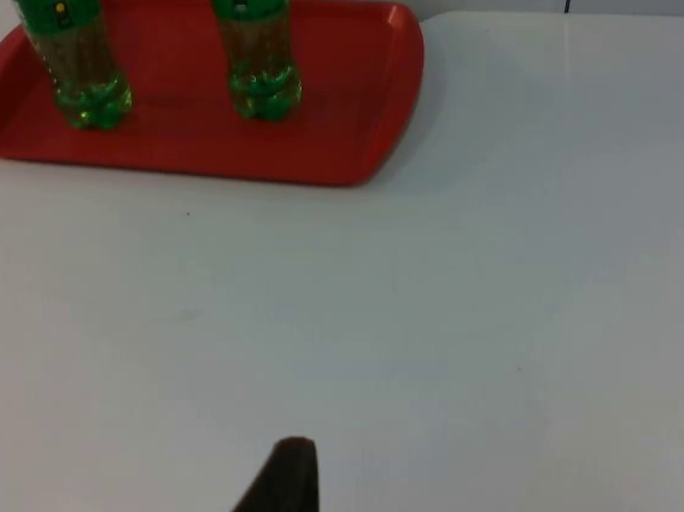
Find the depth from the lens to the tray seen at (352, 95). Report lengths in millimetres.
I'd say 650 millimetres.

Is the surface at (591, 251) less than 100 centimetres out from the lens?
Yes

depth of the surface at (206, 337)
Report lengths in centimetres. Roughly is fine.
The depth is 48 centimetres.

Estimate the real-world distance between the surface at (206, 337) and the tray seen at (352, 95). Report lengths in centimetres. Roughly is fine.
It comes to 27 centimetres.

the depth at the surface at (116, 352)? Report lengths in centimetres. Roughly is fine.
48 centimetres from the camera.

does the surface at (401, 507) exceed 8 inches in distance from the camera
Yes

